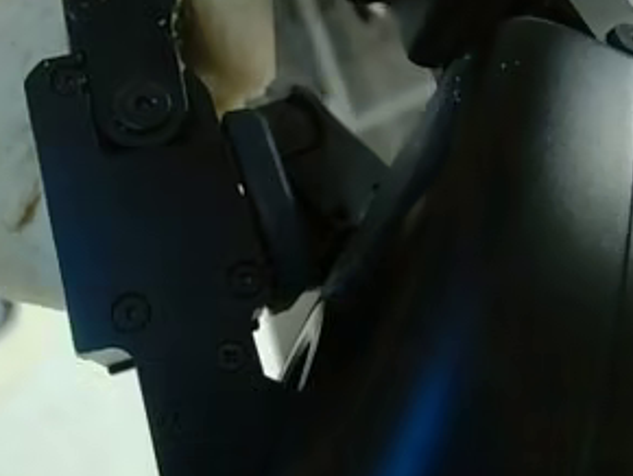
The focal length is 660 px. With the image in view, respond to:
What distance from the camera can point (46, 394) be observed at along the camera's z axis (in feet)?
1.449

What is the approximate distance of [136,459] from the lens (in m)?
0.482

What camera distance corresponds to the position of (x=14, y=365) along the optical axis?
0.262 m

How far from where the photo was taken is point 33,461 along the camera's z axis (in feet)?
1.369

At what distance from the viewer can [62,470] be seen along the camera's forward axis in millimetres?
432
